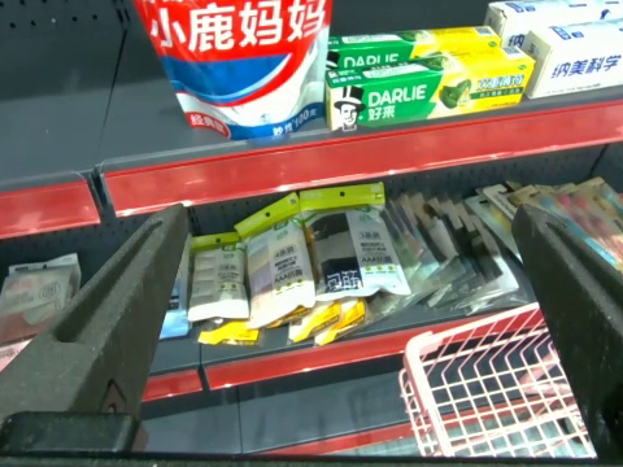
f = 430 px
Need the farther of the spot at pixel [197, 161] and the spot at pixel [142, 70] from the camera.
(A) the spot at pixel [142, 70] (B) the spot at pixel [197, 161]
(A)
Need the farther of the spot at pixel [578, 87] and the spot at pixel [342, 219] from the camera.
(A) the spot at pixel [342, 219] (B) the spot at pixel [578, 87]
(A)
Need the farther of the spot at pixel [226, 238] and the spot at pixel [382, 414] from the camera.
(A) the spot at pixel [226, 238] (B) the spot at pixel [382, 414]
(B)
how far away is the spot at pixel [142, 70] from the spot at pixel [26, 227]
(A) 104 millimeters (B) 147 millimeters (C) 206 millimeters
(C)
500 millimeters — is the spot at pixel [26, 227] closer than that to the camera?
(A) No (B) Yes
(B)
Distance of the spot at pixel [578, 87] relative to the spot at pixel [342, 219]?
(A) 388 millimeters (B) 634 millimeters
(A)
